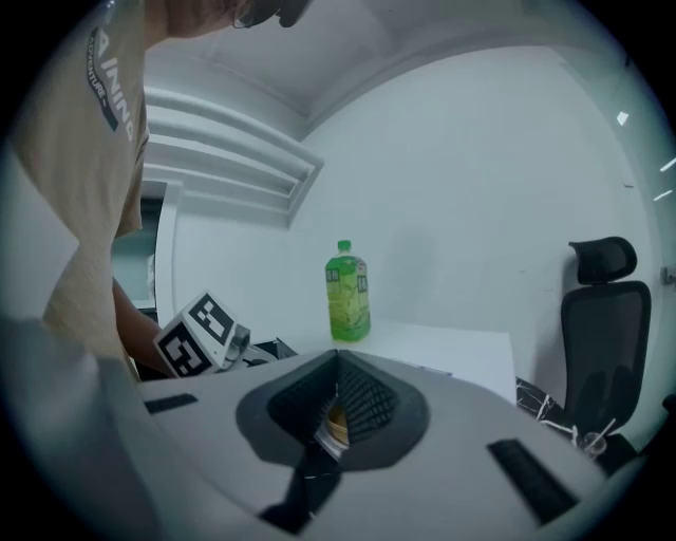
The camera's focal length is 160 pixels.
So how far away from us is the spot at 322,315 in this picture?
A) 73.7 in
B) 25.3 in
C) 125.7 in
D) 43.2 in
D) 43.2 in
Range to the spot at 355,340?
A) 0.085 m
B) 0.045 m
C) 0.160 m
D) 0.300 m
D) 0.300 m
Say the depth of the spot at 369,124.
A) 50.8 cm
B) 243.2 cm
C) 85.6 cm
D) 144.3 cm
C) 85.6 cm
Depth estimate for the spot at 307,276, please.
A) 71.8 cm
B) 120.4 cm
B) 120.4 cm
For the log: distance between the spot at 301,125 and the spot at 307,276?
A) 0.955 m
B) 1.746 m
B) 1.746 m
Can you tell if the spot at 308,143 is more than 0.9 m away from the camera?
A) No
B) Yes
B) Yes
